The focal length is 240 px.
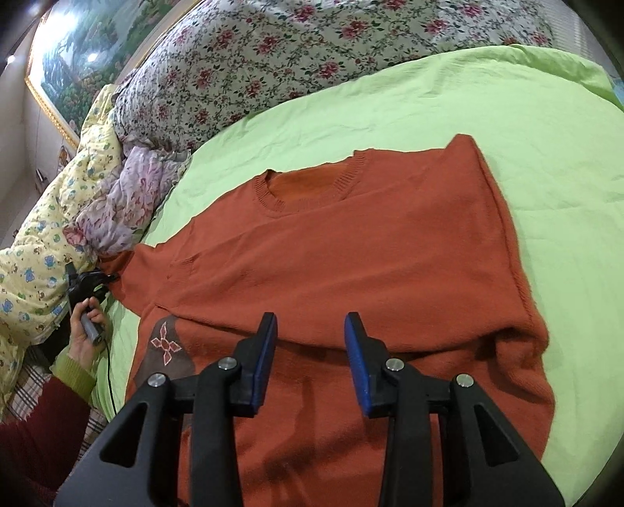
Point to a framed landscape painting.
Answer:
[78,59]

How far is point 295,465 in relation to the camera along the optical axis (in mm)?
125

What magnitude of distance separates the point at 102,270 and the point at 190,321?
19.87 inches

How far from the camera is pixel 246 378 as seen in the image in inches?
2.89

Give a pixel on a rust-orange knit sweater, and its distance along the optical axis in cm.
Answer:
[351, 254], 19.9 cm

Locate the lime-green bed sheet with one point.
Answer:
[546,137]

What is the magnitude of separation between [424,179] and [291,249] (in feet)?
0.475

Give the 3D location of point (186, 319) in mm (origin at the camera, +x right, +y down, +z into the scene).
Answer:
(-129, 63, 224)

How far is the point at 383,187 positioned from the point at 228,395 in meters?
0.226

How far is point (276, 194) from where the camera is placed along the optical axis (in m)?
0.309

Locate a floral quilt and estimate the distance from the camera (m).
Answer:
[312,59], 0.353 m

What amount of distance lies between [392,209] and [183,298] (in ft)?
0.796

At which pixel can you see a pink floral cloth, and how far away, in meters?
[129, 203], 0.490 meters

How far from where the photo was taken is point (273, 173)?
1.101 ft

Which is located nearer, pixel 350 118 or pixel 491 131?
pixel 491 131

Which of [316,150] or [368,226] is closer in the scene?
[368,226]

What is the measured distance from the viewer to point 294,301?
18.8 centimetres

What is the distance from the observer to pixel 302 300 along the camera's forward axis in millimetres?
186

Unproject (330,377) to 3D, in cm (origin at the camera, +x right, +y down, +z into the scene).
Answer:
(1.5, 8.3, 15.6)

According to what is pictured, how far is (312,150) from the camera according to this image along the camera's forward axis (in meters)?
0.345

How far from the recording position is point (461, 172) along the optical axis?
17.0cm

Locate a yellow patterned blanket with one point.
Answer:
[47, 234]

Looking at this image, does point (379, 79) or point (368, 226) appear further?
point (379, 79)
